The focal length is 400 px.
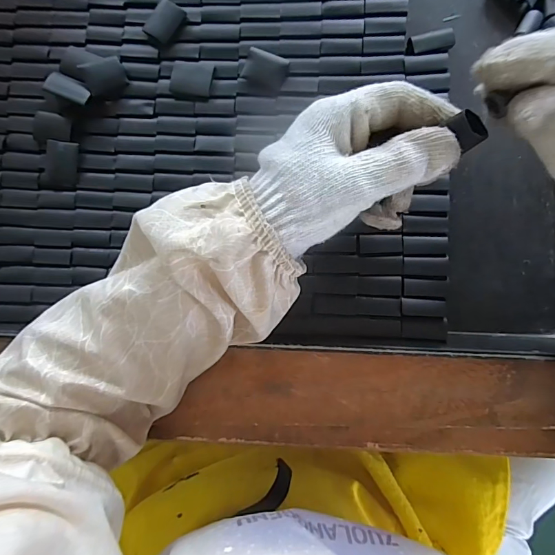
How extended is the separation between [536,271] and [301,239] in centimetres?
19.0

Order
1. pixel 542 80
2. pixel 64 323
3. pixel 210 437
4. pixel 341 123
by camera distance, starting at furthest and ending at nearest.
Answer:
pixel 210 437, pixel 64 323, pixel 341 123, pixel 542 80

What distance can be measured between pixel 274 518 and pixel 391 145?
24.4 centimetres

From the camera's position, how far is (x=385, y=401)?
0.983 ft

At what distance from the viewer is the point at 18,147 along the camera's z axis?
1.064ft

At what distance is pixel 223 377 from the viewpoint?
32.2cm

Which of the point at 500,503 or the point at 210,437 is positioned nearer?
the point at 210,437

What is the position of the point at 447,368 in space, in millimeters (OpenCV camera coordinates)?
(126, 67, 293)

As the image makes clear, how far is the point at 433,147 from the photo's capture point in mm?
198

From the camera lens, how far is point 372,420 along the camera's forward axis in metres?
0.303

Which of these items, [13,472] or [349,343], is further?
[349,343]

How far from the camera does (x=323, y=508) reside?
0.403 metres

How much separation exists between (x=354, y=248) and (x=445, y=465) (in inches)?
11.53

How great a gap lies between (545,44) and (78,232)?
0.319 meters

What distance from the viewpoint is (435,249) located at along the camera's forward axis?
0.280 metres

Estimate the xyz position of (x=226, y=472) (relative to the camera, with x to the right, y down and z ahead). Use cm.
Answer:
(-5.2, 20.3, 43.2)

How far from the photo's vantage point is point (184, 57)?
0.308 metres

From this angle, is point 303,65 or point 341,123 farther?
point 303,65

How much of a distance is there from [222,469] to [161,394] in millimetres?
216

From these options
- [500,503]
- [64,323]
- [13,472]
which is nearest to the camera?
[13,472]

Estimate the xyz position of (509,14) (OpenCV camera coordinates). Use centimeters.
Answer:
(17.6, -20.0, 28.2)

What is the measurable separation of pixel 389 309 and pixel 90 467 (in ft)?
0.716

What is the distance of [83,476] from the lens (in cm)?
25.3
